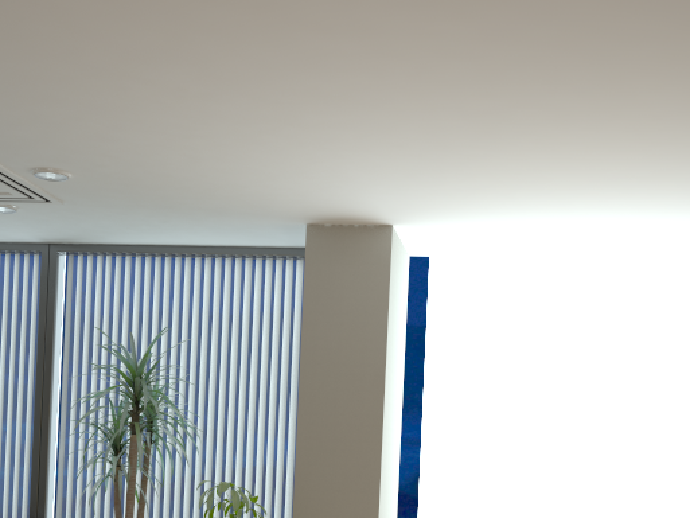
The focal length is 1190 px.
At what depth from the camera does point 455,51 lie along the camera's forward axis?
5.04m

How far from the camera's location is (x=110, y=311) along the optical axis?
9.58m

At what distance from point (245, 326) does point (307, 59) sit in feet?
14.3

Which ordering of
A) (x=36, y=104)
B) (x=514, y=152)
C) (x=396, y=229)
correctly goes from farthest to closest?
1. (x=396, y=229)
2. (x=514, y=152)
3. (x=36, y=104)

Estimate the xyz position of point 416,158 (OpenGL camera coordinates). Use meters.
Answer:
(0.39, 0.53, -6.62)

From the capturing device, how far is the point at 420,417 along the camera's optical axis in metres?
35.0

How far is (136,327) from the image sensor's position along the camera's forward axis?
9.47 meters

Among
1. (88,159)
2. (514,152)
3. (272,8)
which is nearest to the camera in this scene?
(272,8)

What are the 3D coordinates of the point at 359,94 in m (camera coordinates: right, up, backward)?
(0.07, 0.73, -5.64)

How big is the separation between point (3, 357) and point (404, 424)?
2601 centimetres

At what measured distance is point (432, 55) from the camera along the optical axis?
510 cm

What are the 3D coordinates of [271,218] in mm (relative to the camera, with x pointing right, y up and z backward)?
(-505, 263, -8301)

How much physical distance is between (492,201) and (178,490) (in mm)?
3516

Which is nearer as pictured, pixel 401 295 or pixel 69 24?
pixel 69 24

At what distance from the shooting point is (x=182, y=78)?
5.54m

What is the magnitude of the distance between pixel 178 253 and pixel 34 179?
2.02 metres

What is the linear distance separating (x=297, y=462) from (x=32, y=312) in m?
2.84

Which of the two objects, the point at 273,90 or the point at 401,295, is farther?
the point at 401,295

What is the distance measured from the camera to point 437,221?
8.12 meters

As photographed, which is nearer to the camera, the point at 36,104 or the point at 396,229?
the point at 36,104

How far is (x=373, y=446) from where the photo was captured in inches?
317

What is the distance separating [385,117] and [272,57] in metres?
0.90

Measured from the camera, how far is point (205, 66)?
537 cm
